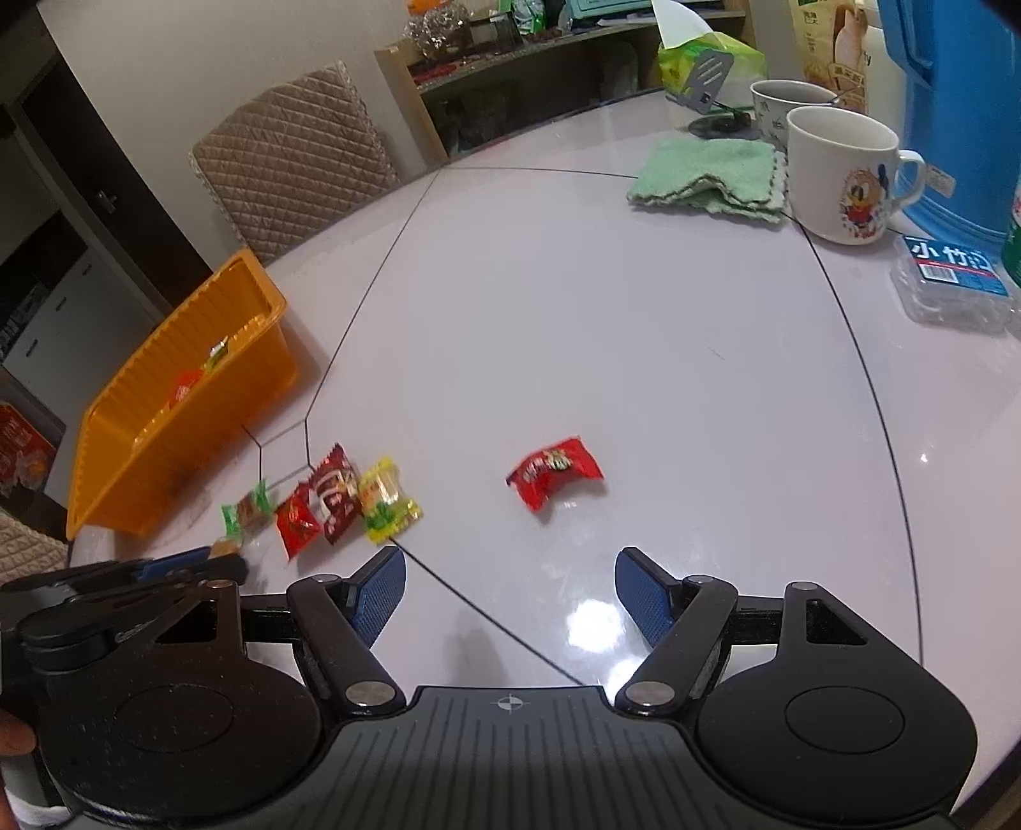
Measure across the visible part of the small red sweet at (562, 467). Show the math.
Real size ≈ 3.9 cm
Endpoints: (517, 490), (590, 454)
Size in the image = √((590 - 517)² + (490 - 454)²) = 81 px
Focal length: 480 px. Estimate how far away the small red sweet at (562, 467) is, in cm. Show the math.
Distance from the camera = focal length · real size / size in the image = 480 · 3.9 / 81 = 23.1 cm
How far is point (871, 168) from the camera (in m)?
0.20
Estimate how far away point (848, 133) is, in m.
0.22
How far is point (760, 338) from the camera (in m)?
0.24
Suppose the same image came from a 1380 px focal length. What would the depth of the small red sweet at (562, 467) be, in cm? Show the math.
Distance from the camera = focal length · real size / size in the image = 1380 · 3.9 / 81 = 66.4 cm
